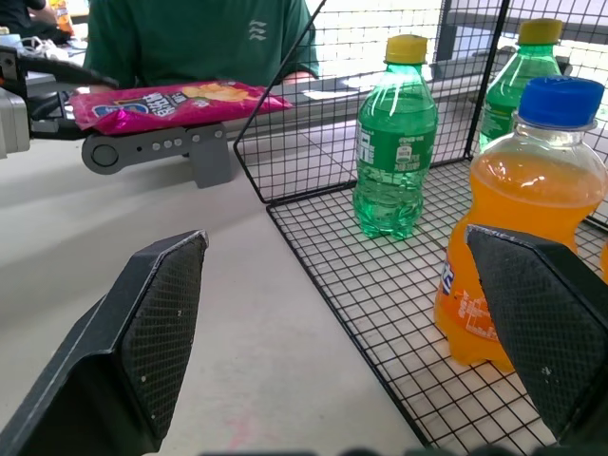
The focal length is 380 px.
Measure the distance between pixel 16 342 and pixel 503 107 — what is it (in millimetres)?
457

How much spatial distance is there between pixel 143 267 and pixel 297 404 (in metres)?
0.179

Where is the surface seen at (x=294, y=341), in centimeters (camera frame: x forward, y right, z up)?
(25.8, -0.3, -7.9)

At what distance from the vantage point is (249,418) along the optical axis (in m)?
0.215

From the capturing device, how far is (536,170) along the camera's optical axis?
0.175m

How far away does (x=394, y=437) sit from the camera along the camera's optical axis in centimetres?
20.2

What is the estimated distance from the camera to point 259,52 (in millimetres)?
883

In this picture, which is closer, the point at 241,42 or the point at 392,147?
the point at 392,147

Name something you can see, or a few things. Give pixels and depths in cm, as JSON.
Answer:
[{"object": "green shirt", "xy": [200, 39], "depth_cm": 81.3}]

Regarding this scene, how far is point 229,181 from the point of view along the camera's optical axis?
454 millimetres

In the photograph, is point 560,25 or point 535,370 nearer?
point 535,370

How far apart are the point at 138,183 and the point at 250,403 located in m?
0.330

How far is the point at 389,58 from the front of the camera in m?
0.290

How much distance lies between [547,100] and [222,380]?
235mm

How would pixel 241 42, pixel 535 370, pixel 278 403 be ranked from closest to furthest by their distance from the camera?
pixel 535 370
pixel 278 403
pixel 241 42

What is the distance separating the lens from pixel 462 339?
22.4 cm

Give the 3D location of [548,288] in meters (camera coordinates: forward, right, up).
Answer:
(0.070, 0.047, -0.012)

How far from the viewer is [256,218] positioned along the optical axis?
38.8cm
